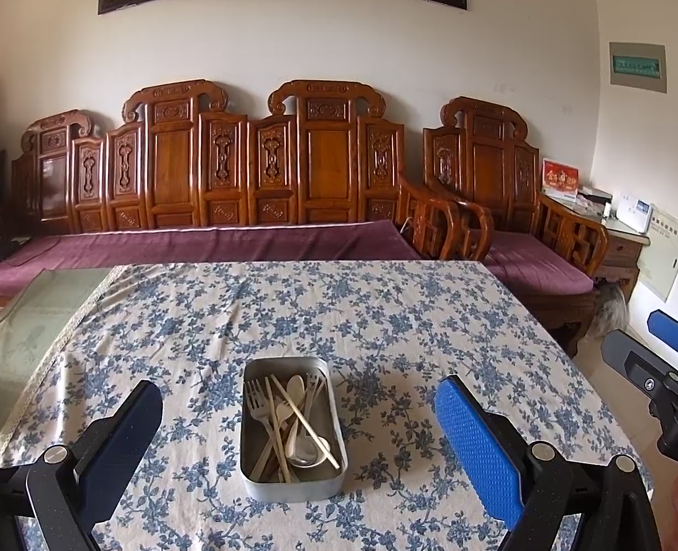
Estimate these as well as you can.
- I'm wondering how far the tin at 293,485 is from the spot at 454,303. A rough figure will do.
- Approximately 57 cm.
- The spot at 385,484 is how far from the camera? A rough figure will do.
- 37 cm, roughly.
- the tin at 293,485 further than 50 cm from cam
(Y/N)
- N
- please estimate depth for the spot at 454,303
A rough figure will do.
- The camera is 77 cm from the spot at 454,303.
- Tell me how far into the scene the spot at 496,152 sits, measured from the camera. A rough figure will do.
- Close to 154 cm.
